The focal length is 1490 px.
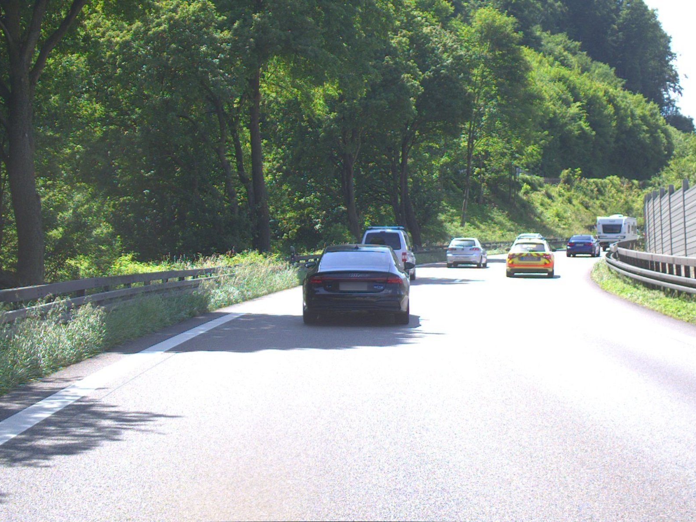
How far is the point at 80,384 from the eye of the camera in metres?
15.6

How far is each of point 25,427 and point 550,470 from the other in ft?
14.6

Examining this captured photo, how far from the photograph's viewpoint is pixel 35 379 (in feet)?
50.1

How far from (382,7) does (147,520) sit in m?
50.4

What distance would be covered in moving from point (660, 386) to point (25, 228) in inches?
887

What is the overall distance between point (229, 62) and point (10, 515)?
148 feet

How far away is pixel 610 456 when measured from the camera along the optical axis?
35.2 ft

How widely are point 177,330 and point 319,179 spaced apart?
2128 inches

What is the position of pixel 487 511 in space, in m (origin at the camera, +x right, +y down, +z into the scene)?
(0.79, 1.41, 8.42)

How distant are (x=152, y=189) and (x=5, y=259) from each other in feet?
64.0

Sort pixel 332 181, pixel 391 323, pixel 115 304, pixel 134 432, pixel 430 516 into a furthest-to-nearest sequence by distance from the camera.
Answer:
pixel 332 181
pixel 391 323
pixel 115 304
pixel 134 432
pixel 430 516

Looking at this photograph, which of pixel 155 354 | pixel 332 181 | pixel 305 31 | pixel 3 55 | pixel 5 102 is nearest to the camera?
pixel 155 354

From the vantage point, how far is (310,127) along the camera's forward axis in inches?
3084

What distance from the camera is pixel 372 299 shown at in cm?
2469

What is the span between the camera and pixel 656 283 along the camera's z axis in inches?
1690

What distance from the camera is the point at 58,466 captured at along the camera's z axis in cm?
993

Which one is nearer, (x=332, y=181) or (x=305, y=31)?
(x=305, y=31)

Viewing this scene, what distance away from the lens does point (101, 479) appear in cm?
949

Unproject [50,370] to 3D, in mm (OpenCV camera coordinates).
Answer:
(-3212, 1175, 16049)

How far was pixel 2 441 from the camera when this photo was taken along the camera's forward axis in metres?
11.2

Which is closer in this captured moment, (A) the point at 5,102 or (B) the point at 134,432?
(B) the point at 134,432

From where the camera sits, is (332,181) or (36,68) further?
(332,181)

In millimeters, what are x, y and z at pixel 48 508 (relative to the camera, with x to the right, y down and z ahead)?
(-1690, 1389, 8400)
